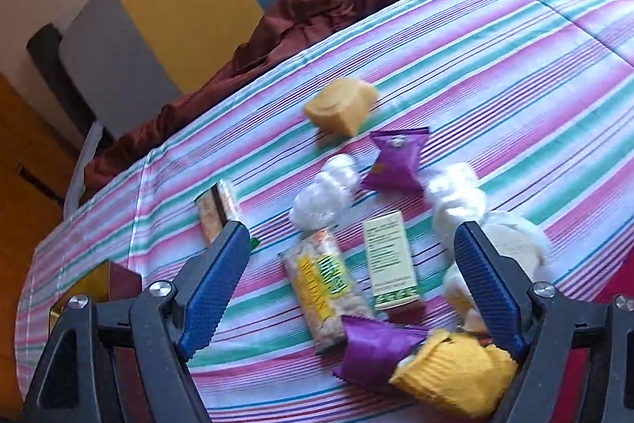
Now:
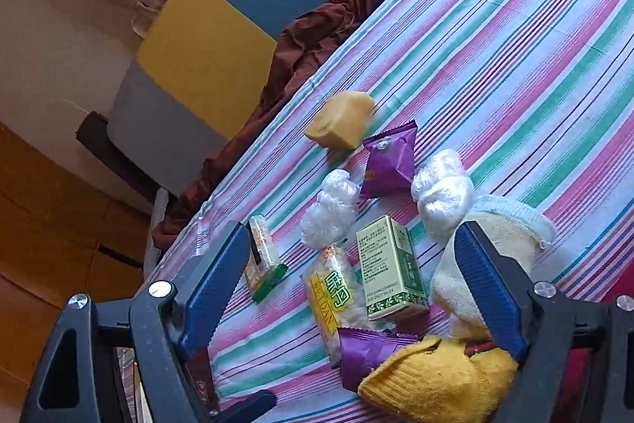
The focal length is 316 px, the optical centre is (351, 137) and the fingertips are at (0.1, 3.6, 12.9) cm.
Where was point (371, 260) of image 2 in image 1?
[380, 251]
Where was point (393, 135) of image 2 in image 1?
[407, 135]
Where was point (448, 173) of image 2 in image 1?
[467, 184]
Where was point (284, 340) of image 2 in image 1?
[250, 318]
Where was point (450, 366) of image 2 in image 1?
[474, 354]
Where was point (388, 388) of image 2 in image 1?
[426, 374]
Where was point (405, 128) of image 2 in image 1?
[418, 131]
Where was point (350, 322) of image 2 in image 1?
[345, 309]
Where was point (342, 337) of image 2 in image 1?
[347, 324]
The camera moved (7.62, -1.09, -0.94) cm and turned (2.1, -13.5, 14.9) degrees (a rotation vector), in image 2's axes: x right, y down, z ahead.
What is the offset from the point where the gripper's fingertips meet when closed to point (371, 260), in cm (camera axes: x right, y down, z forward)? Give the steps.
In image 1: (380, 251)
Lens distortion: small
Corrected for the turn = (380, 251) rotated by (-2.1, 13.5, -14.9) degrees = (491, 250)
Parallax in x = 491 − 371 = 120 px
Pixels from centre = 491 − 351 = 140 px
Depth = (focal length × move right − pixels from centre × move ahead) ÷ parallax = (316 × 7.62 − 140 × (-0.94)) ÷ 120 = (2407.92 − (-131.6)) ÷ 120 = 2539.52 ÷ 120 = 21.2 cm
Right of the camera ≈ 1.5 cm
Down from the camera ≈ 8.7 cm
From the fingertips = (right, down, depth) − fingertips = (1.5, 8.7, 21.2) − (0.1, 3.6, 12.9) = (1.4, 5.1, 8.3) cm
Is that point where the fingertips would close? no
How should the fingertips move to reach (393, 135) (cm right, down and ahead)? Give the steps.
In image 1: (407, 135)
Lens distortion: small
Corrected for the turn = (407, 135) rotated by (-2.1, 13.5, -14.9) degrees = (487, 121)
Parallax in x = 487 − 393 = 94 px
Pixels from centre = 487 − 351 = 136 px
Depth = (focal length × move right − pixels from centre × move ahead) ÷ parallax = (316 × 7.62 − 136 × (-0.94)) ÷ 94 = (2407.92 − (-127.84)) ÷ 94 = 2535.76 ÷ 94 = 27.0 cm
Right of the camera = (x − centre x) × depth ÷ focal length = (393 − 351) × 27.0 ÷ 316 = 3.6 cm
Down from the camera = (y − centre y) × depth ÷ focal length = (135 − 137) × 27.0 ÷ 316 = -0.2 cm
From the fingertips = (right, down, depth) − fingertips = (3.6, -0.2, 27.0) − (0.1, 3.6, 12.9) = (3.5, -3.8, 14.1) cm
Is that point where the fingertips would close? no
